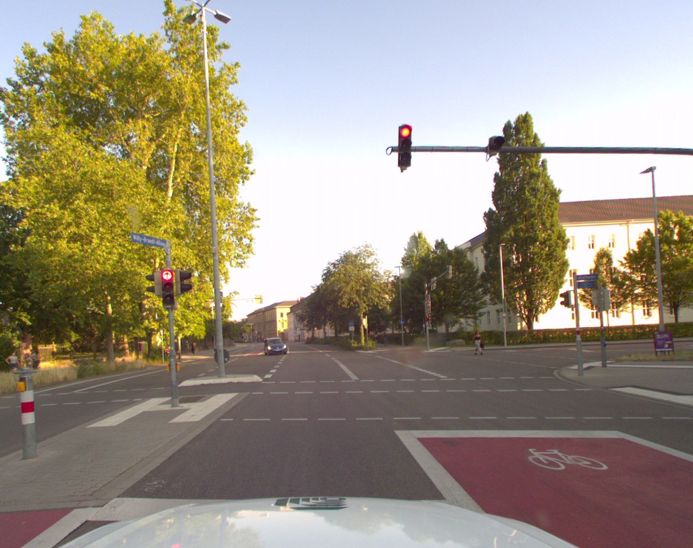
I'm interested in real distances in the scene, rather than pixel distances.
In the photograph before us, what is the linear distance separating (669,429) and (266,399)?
25.4 ft

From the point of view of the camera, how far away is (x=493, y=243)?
4437 cm

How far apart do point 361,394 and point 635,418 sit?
568 centimetres

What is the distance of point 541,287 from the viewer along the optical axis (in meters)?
39.7

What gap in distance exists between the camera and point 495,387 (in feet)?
41.9

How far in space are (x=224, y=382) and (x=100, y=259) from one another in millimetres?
13406

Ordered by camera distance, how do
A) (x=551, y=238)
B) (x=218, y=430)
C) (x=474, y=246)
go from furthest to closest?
(x=474, y=246), (x=551, y=238), (x=218, y=430)

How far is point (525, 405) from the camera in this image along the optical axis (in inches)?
371

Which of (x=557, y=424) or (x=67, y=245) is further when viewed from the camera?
(x=67, y=245)

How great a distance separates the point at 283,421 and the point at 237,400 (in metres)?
3.13

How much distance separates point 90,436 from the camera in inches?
264

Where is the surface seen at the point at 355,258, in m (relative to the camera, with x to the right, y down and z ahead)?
(0.65, -1.42, 44.24)

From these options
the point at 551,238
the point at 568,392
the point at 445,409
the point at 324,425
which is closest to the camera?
the point at 324,425

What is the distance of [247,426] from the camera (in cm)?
726

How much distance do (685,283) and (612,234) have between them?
1613cm

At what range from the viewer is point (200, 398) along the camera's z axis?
35.1 feet

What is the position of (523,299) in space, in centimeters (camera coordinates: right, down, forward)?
(1675, 266, 4364)

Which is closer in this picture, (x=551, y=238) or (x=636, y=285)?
(x=551, y=238)

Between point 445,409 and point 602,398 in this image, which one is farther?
point 602,398

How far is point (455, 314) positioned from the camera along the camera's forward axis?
45571 millimetres

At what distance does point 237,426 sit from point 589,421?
6114 mm

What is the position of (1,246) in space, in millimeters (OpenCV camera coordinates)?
(-34112, -2760, 40191)

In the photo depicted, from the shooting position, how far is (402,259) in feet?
188
